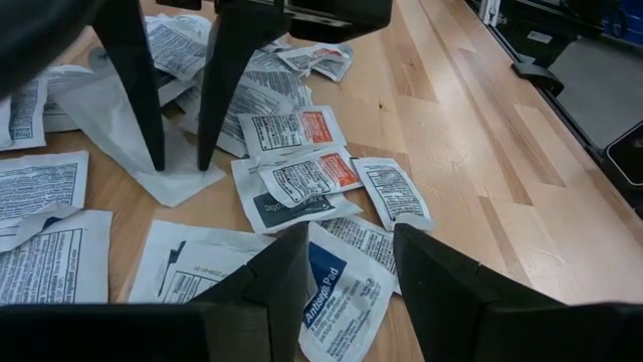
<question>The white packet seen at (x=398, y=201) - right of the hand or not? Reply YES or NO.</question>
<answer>YES</answer>
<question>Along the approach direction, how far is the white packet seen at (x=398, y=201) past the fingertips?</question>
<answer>6.5 cm</answer>
